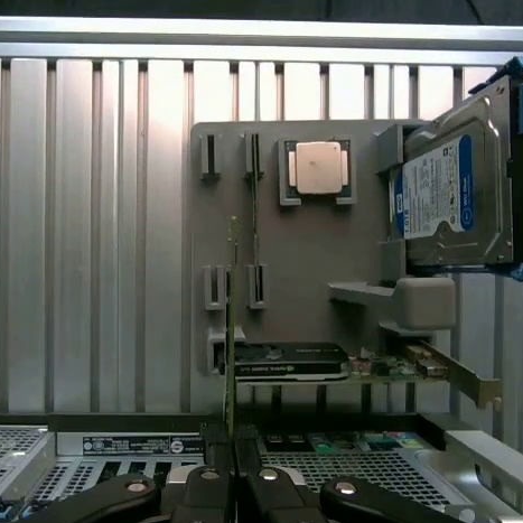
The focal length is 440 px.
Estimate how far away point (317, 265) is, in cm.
37.8
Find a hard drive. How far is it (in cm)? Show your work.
Position in the image: (468, 189)
Opposite edges: (468, 99), (470, 265)
Apparent span = √((470 − 468)² + (265 − 99)²) = 166 px
Real span ≈ 10.0 cm
Depth = focal length × real span / apparent span = 440 × 10.0 / 166 = 26.5 cm
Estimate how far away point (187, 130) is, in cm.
38.5
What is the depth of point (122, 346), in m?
0.383
